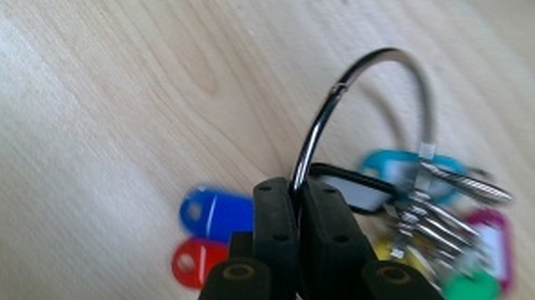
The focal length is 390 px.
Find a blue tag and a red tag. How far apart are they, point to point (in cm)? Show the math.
Blue tag: pixel (215, 210), depth: about 15.9 cm
Red tag: pixel (199, 253), depth: about 16.2 cm
Gap across the image: about 1.9 cm
Depth gap = 16.2 - 15.9 = 0.3 cm
Total distance = sqrt(gap across the image^2 + depth gap^2) = sqrt(1.9^2 + 0.3^2) = 1.9 cm
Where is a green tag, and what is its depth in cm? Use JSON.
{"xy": [470, 291], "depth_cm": 15.8}
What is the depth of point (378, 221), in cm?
16.8
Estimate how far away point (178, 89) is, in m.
0.148
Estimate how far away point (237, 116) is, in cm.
15.3
